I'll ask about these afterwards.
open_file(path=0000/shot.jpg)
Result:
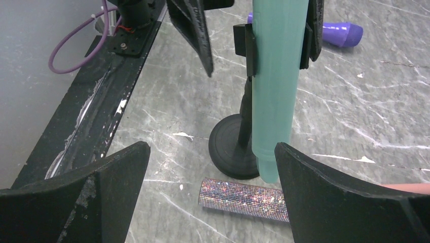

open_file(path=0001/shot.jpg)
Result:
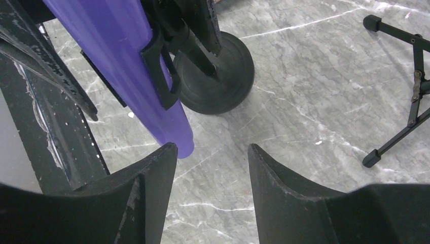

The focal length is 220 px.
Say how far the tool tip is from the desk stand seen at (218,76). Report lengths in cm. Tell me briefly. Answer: Looks like 16.5 cm.
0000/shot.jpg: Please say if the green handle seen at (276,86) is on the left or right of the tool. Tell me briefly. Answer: Going by the photo, right.
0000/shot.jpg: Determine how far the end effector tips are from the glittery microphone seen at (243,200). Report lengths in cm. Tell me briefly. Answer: Close to 16.9 cm.
